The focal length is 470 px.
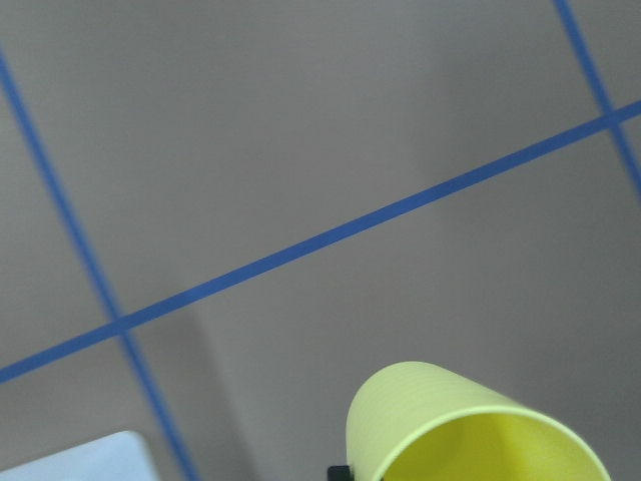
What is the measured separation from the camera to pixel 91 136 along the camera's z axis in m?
0.332

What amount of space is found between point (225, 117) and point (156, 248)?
0.347 ft

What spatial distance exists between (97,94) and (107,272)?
0.415ft

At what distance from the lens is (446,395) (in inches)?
6.55

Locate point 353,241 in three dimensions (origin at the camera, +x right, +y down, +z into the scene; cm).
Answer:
(2.3, -0.2, 33.8)

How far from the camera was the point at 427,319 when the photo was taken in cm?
34.0

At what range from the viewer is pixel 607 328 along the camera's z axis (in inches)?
13.50

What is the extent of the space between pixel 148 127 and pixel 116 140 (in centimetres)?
2.5

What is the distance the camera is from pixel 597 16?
0.341 metres

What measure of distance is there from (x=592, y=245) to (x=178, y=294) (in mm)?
304

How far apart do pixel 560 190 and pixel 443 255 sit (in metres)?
0.099

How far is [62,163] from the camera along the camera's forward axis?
33.1 centimetres

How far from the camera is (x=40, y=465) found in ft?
1.070

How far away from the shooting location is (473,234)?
340 mm

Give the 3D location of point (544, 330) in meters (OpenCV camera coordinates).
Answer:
(0.164, 0.064, 0.342)

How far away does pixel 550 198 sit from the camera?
1.120ft

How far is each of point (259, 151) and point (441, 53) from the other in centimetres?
15.0

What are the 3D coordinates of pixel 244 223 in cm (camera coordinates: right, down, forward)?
(-5.5, -1.4, 33.5)
